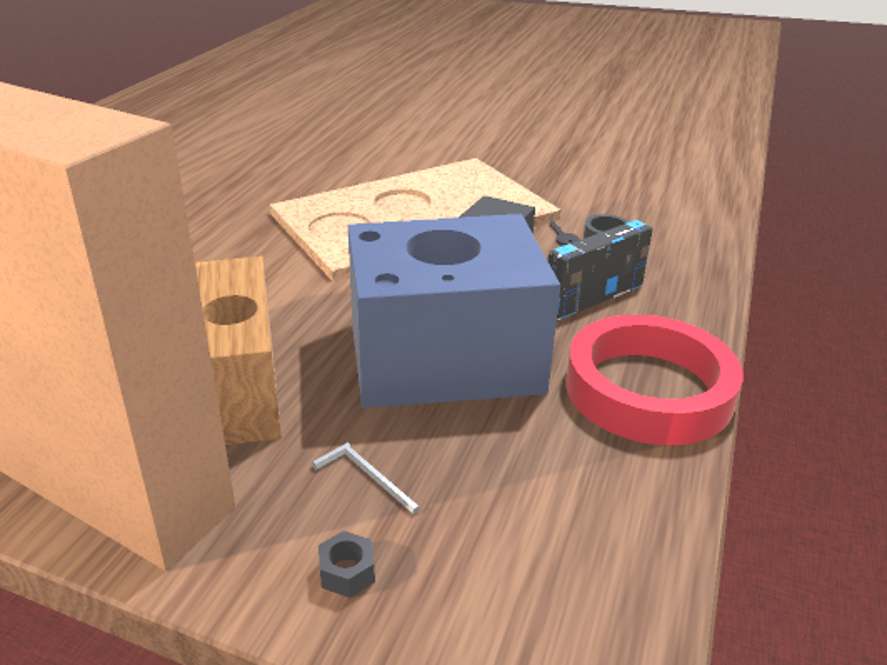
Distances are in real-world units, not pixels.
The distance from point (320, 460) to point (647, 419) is 18.5 cm.
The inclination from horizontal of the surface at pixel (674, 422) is 90 deg.
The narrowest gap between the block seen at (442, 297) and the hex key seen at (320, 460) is 3.6 cm.
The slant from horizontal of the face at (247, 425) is 90 deg.
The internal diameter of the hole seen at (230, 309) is 3.2 cm.
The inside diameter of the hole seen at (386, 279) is 1.4 cm.
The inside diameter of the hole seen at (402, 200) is 5.1 cm.
